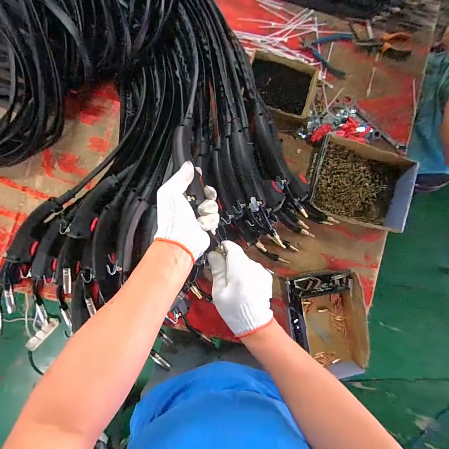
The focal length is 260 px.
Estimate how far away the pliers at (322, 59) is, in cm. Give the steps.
Opposite edges: (304, 40), (351, 40)
Real size across the view ~ 12.7 cm
Size in pixels = 351 - 304 = 47 px
Depth = focal length * real size / size in pixels = 260 * 12.7 / 47 = 70.3 cm
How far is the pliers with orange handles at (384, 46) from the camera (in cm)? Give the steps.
Opposite edges: (355, 41), (410, 38)
Real size across the view ~ 15.0 cm
Size in pixels = sqrt((410 - 355)**2 + (41 - 38)**2) = 55 px
Depth = focal length * real size / size in pixels = 260 * 15.0 / 55 = 70.9 cm
